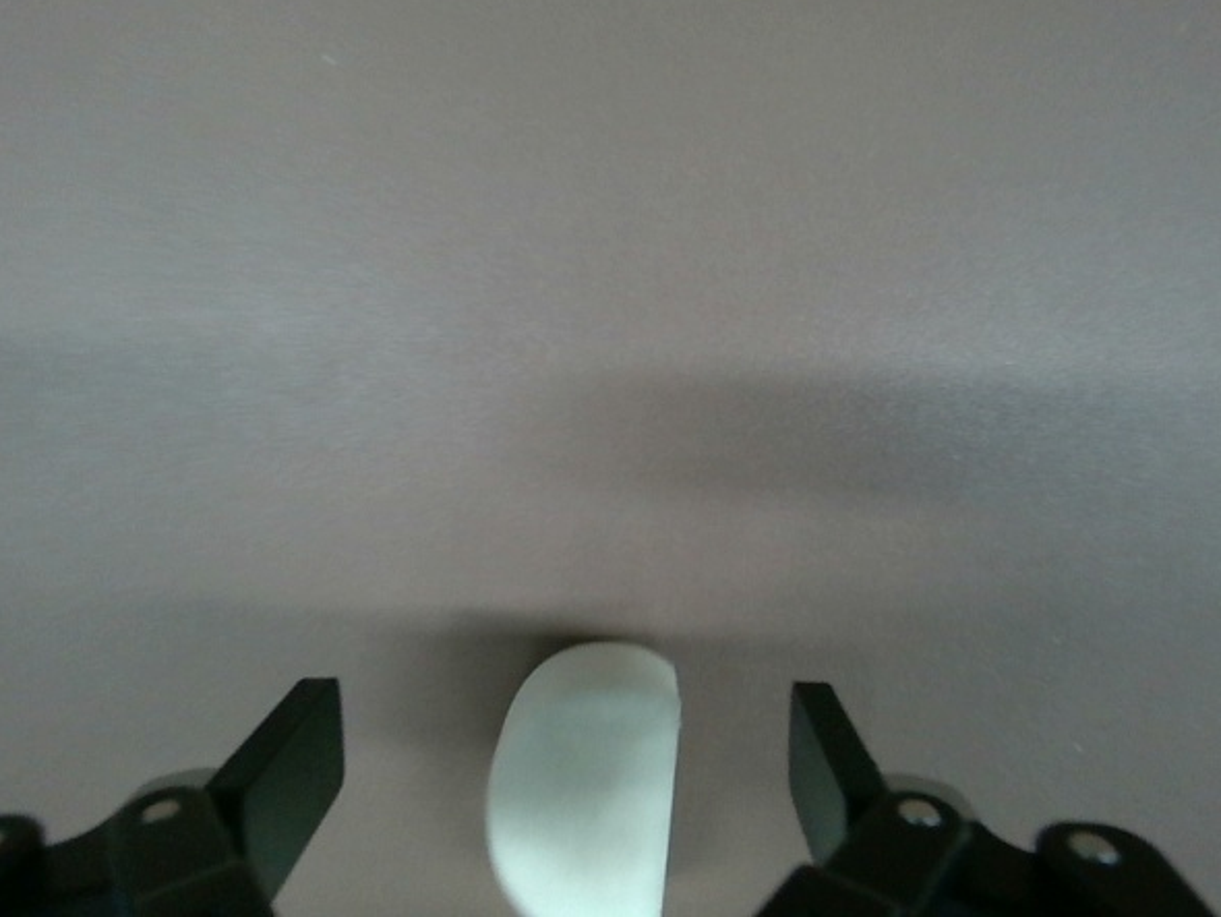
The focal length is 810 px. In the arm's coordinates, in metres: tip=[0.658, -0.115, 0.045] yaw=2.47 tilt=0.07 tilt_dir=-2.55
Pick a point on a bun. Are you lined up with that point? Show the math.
Bun: at (586, 777)
Spot straight below the gripper: (568, 698)
Gap right in the picture ~ 0.004 m
Gap up in the picture ~ -0.015 m
Picture right, in the arm's axes = (cos(yaw), sin(yaw)) = (cos(2.47), sin(2.47)) = (-0.783, 0.622)
Picture up, in the arm's axes = (-sin(yaw), cos(yaw)) = (-0.622, -0.783)
Move = gap right * picture right + gap up * picture up = 0.004 * (-0.783, 0.622) + (-0.015) * (-0.622, -0.783) = (0.006, 0.014) m
Target = tip + move = (0.658, -0.115) + (0.006, 0.014) = (0.664, -0.101) m
Distance to move = sqrt(0.006**2 + 0.014**2) = 0.015 m
Lined up (within 0.02 m)? 0.015 < 0.02, so yes
